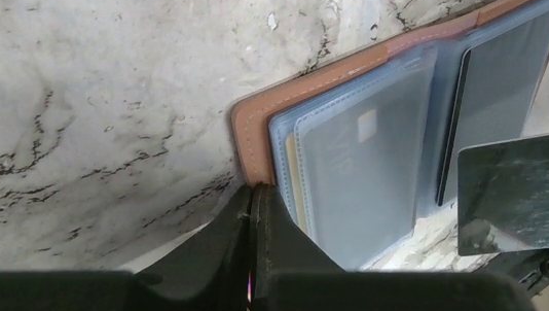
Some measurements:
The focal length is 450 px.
**How far away from the viewer does the surface at (303,244) sit? Answer in cm. Roughly is fine. Say it as you would aloud.**
Nine centimetres

**How far away from the viewer does the surface at (527,97) sit? Answer in cm. Roughly is fine. Say it as you would aloud.**
Twenty centimetres

**How far away from the viewer does the surface at (455,25) sit? Answer in cm. Roughly is fine. Say it as you would aloud.**
Sixteen centimetres

**How far away from the viewer does the surface at (17,179) sit? Answer in cm. Roughly is fine. Say it as you would aloud.**
Eleven centimetres

**How far away from the viewer does the surface at (436,187) sit? Answer in cm. Roughly is fine. Say it as you would aloud.**
Twenty centimetres

